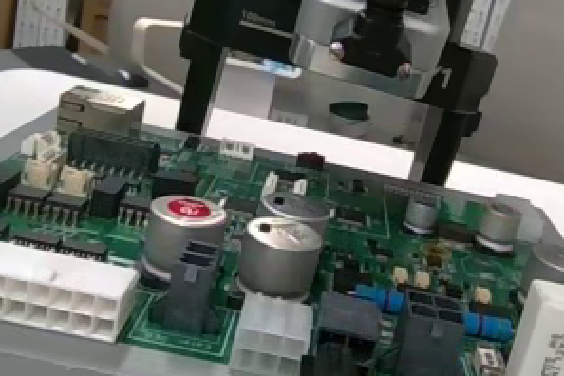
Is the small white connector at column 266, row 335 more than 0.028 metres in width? nope
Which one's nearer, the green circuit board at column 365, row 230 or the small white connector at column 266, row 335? the small white connector
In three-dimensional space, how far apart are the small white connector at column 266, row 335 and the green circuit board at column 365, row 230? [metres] 0.082 metres
